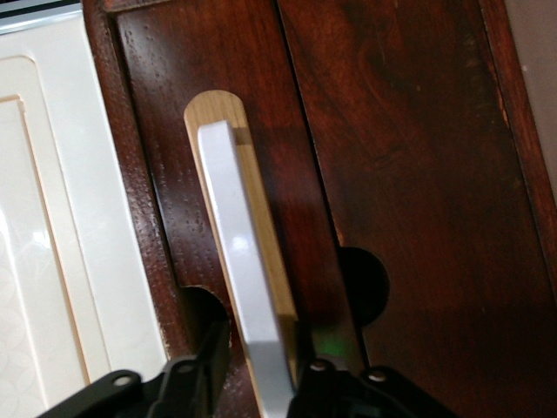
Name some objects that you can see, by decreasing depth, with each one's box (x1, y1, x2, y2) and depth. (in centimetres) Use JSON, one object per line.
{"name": "white cabinet", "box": [0, 11, 166, 418], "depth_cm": 16.7}
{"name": "dark brown wooden cabinet", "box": [84, 0, 557, 417], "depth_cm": 16.5}

